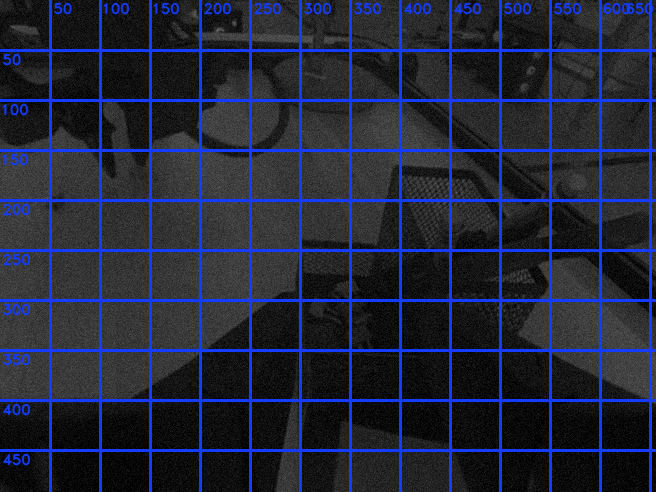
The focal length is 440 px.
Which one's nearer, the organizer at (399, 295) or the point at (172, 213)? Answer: organizer at (399, 295)
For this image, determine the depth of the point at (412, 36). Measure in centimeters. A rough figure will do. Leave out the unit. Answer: 432
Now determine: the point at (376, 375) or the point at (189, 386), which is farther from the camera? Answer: point at (376, 375)
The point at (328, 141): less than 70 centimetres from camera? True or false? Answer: True
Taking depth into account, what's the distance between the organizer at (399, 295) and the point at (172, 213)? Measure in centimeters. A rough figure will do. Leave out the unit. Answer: 20
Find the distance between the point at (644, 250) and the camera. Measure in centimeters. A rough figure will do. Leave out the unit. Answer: 202
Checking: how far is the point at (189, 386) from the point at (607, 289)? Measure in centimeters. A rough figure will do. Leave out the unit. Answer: 39
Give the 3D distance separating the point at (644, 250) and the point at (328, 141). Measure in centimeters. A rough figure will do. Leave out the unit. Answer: 209
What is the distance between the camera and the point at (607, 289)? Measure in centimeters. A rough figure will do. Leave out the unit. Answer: 36
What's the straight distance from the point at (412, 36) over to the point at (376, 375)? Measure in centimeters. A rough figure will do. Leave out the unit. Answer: 467
